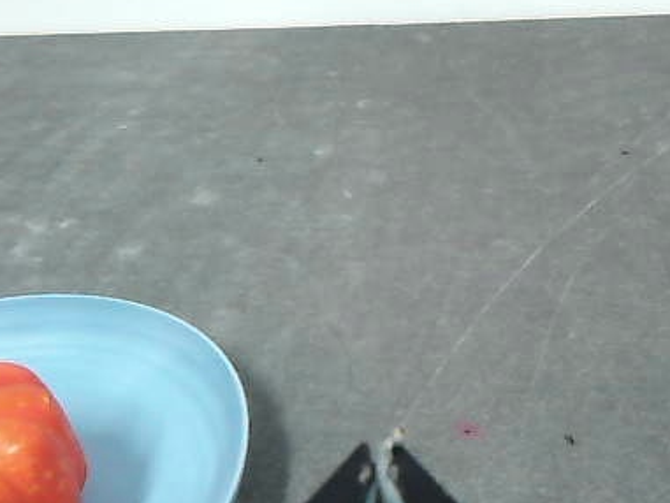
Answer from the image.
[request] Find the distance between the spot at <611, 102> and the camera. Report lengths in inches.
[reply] It's roughly 21.4 in from the lens.
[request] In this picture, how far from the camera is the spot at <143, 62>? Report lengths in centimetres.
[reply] Depth: 69.8 cm.
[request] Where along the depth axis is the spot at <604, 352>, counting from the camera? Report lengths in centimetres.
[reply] About 31.9 cm from the camera.
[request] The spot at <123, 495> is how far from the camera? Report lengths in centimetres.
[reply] I'd estimate 27.6 cm.
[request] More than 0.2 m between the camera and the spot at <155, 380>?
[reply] yes
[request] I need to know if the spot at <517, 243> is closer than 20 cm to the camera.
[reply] no
